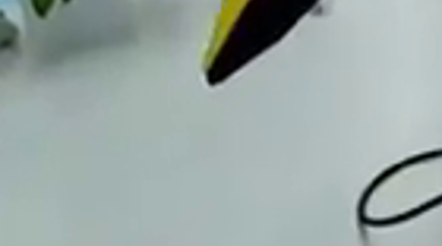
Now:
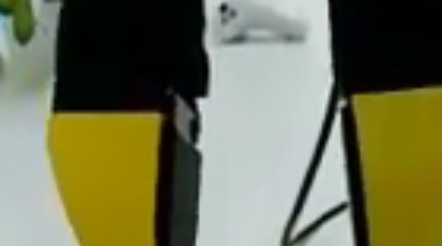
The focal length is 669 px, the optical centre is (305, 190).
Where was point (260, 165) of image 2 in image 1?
[293, 135]
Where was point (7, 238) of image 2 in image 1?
[38, 207]
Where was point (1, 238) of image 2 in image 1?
[32, 208]
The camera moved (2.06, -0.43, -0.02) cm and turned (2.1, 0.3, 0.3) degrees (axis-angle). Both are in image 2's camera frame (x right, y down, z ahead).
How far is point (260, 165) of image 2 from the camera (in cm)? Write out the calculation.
Same point in image 1: (293, 135)
Lens distortion: small
Corrected for the turn = (293, 135) rotated by (-2.1, -0.3, -0.3) degrees = (289, 160)
Parallax in x = 289 − 260 = 29 px
Pixels from centre = 289 − 305 = -16 px
Depth = (focal length × move right − pixels from centre × move ahead) / parallax = (669 × 2.06 − (-16) × (-0.02)) / 29 = (1378.14 − 0.32) / 29 = 1377.82 / 29 = 47.5 cm
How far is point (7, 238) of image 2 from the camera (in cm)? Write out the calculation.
Same point in image 1: (38, 207)
Lens distortion: too large to triangulate
Estimated depth ≈ 41.2 cm
